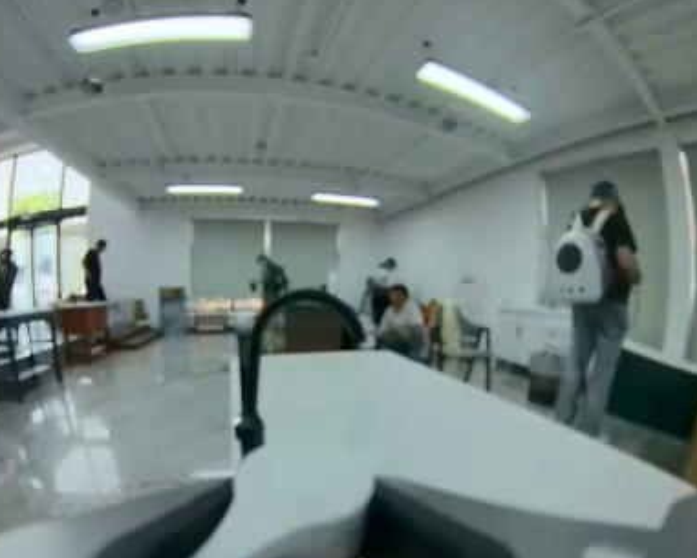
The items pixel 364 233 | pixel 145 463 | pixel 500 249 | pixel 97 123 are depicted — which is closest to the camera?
pixel 145 463

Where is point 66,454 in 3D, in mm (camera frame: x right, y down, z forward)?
(-1477, 858, 789)

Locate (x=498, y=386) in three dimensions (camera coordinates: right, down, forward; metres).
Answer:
(1.556, 1.016, 2.546)

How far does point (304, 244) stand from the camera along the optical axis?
5.298m

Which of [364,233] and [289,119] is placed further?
[364,233]

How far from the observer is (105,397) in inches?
61.04

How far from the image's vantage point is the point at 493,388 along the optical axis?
2.498m

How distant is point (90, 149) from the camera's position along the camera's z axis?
106.93 inches

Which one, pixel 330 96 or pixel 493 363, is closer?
pixel 330 96

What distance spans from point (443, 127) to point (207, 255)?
159.25 inches

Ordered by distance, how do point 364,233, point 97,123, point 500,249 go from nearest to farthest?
1. point 97,123
2. point 500,249
3. point 364,233

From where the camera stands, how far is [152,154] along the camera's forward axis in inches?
131.49

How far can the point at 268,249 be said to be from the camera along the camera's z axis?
16.436 feet

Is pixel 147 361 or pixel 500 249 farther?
pixel 500 249

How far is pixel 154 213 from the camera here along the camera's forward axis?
4.275m

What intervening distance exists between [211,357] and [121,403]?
1611 mm

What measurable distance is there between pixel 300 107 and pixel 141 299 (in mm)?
3965

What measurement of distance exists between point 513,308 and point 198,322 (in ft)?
16.365

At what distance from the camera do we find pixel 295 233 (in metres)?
5.230

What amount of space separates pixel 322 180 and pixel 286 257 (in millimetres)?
1535

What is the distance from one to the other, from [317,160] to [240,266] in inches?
87.79

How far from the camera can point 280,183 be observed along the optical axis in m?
4.821

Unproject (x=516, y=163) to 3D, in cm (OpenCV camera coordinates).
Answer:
(236.0, -167.6, 370.3)
